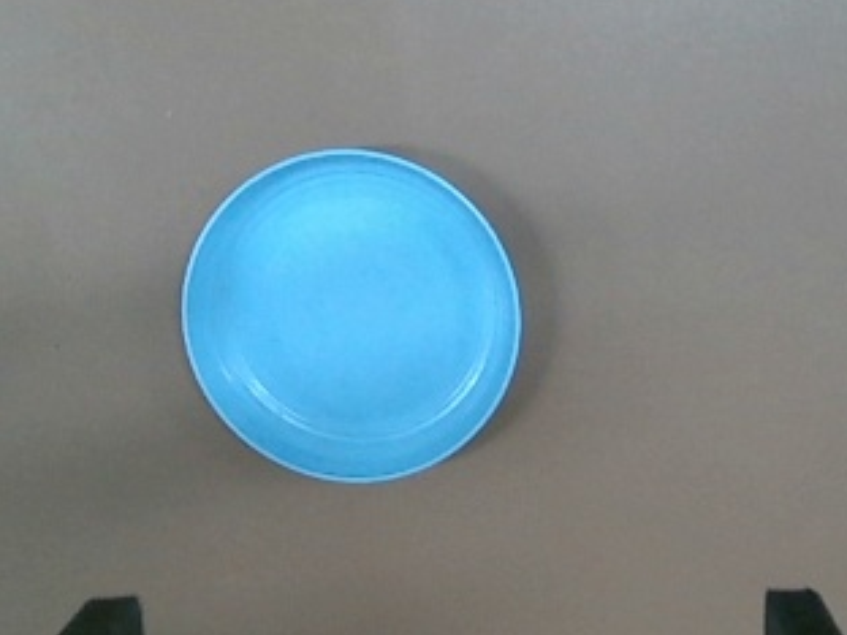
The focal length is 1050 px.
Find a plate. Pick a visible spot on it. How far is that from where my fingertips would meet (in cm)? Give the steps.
Where the fingertips would meet: at (455, 609), depth ≈ 16.4 cm
Plate: at (351, 318), depth ≈ 62.3 cm
Ahead = object depth - fingertip depth = 62.3 - 16.4 = 45.9 cm
Right of the fingertips ≈ -9.2 cm
Down from the fingertips ≈ -0.5 cm
Straight-line distance = √(ahead² + right² + down²) = √(45.9² + (-9.2)² + (-0.5)²) = 46.8 cm
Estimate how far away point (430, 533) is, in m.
0.648
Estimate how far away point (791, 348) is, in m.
0.620
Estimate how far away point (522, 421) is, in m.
0.634
